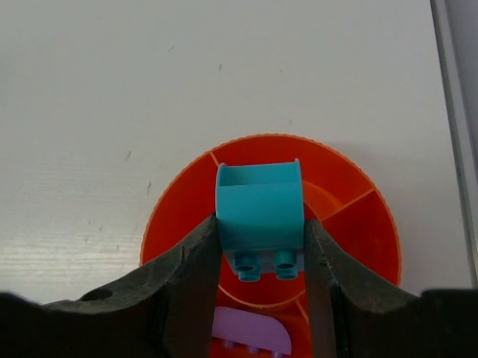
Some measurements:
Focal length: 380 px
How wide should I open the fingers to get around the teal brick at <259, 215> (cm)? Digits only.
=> 3.2
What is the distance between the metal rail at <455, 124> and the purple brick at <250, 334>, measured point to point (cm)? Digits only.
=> 26.3
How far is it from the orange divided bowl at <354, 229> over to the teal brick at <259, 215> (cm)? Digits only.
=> 11.3
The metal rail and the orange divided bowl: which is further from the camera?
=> metal rail
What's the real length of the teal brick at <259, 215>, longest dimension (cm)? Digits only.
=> 4.5
